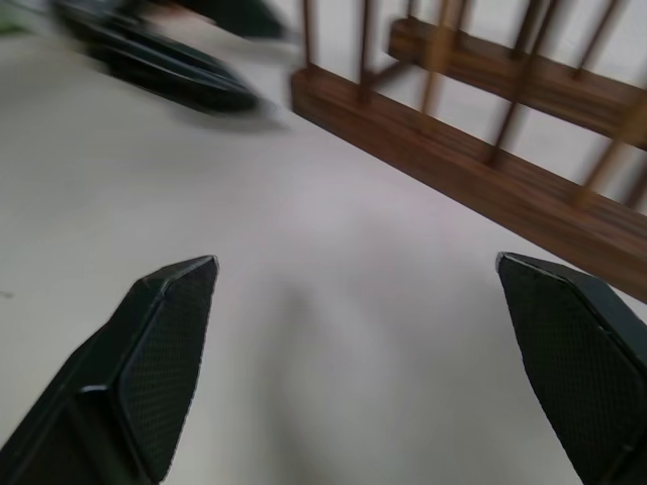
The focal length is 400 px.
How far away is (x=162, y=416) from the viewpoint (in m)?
0.07

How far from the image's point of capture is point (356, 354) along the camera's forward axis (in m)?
0.14

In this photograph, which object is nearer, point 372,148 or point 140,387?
point 140,387

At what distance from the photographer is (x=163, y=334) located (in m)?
0.07

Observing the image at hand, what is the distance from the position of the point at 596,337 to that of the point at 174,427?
0.07m

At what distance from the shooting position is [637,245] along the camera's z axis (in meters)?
0.14

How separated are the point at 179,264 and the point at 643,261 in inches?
5.96

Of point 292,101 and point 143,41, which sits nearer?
point 143,41

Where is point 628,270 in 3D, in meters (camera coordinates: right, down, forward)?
(0.111, 0.010, 0.141)

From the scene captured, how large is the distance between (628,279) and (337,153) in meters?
0.14

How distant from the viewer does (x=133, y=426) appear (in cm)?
6.0

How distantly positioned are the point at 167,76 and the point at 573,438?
195mm

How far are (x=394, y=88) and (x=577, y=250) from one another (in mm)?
147

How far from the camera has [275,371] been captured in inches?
5.16

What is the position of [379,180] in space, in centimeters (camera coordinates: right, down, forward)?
(3.0, -3.0, 19.3)

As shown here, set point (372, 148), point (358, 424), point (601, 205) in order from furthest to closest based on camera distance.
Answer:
point (372, 148), point (601, 205), point (358, 424)

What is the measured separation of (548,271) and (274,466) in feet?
0.29

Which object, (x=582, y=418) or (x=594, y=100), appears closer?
(x=582, y=418)

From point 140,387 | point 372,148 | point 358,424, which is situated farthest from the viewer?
point 372,148

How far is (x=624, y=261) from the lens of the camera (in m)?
0.14

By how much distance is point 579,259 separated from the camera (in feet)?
0.50

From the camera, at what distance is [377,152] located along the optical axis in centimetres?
19.9

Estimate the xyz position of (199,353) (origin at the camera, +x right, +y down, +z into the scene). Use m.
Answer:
(-0.026, 0.024, 0.087)
